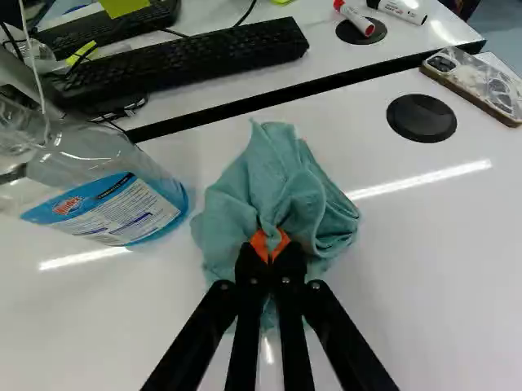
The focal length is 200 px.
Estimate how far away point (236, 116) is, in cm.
31.3
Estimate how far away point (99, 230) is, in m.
0.18
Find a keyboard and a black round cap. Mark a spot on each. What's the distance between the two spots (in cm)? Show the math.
Keyboard: pixel (180, 66), depth ≈ 32.3 cm
Black round cap: pixel (420, 118), depth ≈ 26.7 cm
Gap across the image ≈ 37.4 cm
Depth gap = 32.3 - 26.7 = 5.6 cm
Distance = √(gap across the image² + depth gap²) = √(37.4² + 5.6²) = 37.8 cm
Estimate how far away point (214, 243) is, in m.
0.15
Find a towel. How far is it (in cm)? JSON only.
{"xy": [274, 175], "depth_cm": 15.8}
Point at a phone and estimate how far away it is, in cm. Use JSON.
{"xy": [477, 86], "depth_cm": 26.9}
